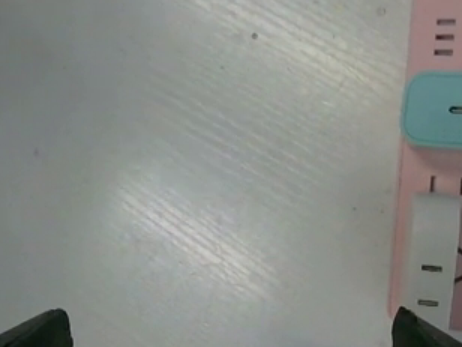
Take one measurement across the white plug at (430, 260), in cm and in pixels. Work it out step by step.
Real size ≈ 1.7 cm
Edges: (408, 258), (456, 263)
Size in the image = √((456 − 408)² + (263 − 258)²) = 48 px
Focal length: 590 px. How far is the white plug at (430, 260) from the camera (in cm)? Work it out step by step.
Depth = focal length × real size ÷ size in the image = 590 × 1.7 ÷ 48 = 20.9 cm
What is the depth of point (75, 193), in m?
0.340
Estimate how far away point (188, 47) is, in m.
0.312
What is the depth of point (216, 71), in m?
0.310
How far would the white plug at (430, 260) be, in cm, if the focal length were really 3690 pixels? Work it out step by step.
Depth = focal length × real size ÷ size in the image = 3690 × 1.7 ÷ 48 = 130.7 cm
